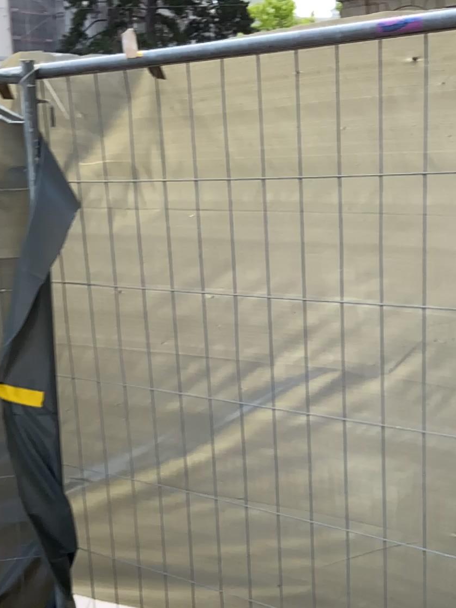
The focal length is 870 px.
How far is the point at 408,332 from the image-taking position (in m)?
2.38

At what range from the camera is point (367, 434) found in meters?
2.59

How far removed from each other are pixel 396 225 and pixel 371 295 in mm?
232

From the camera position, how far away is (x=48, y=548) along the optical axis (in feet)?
9.21

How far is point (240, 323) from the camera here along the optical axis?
2737 mm

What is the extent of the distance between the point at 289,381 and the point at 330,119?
0.84 metres

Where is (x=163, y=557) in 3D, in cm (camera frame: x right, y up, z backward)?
(-23, -90, -305)

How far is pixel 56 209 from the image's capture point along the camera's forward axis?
2.52m

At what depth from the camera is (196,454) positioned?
2.93 meters

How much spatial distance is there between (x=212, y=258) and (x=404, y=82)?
2.96ft

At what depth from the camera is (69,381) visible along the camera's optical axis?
3.15m

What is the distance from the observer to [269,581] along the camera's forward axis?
288 cm

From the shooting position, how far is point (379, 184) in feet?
7.38

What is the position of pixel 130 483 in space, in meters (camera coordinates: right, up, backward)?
(-0.35, -0.64, -3.07)

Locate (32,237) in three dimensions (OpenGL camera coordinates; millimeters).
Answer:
(-563, 188, -2553)
